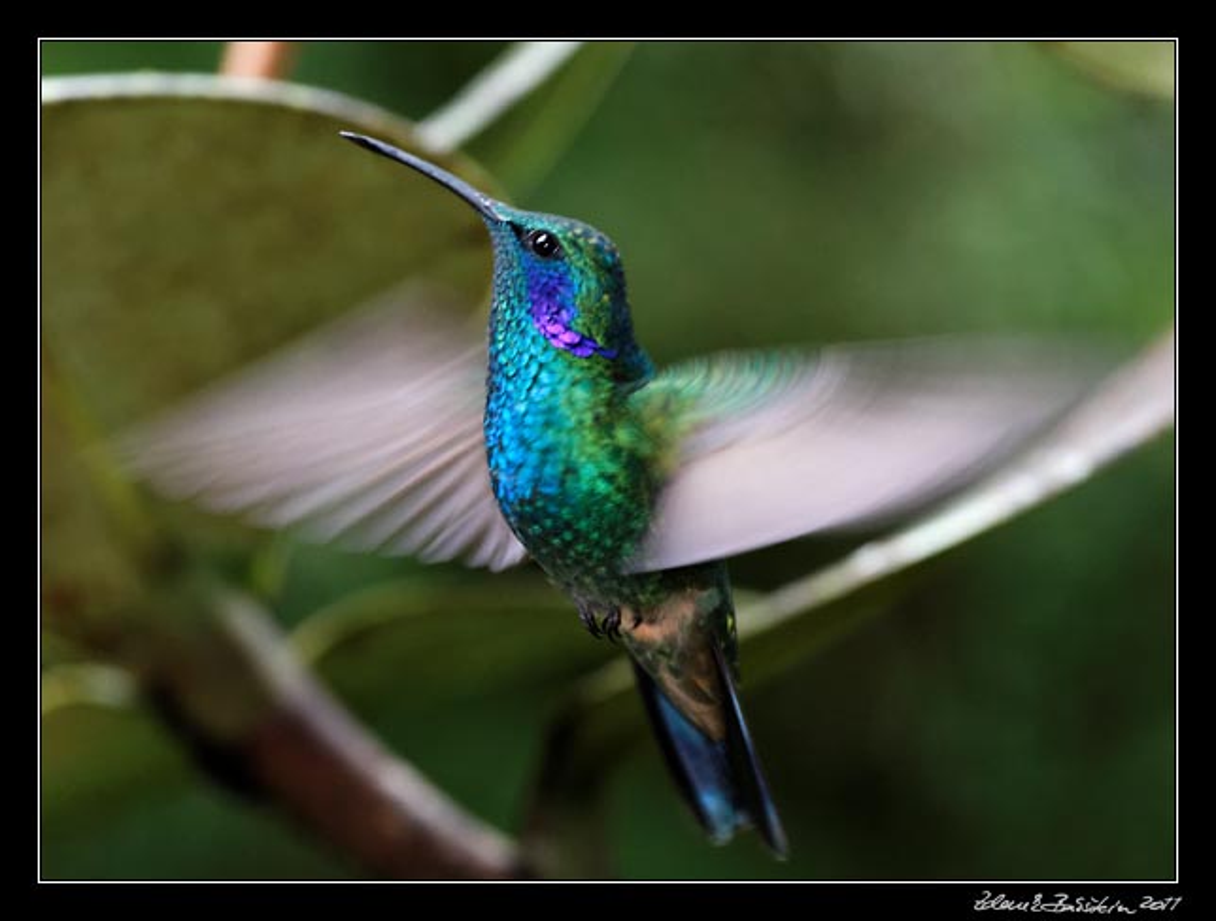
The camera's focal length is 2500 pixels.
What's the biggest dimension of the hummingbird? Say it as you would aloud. Twelve centimetres
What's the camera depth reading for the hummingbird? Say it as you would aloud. Thirty-four centimetres
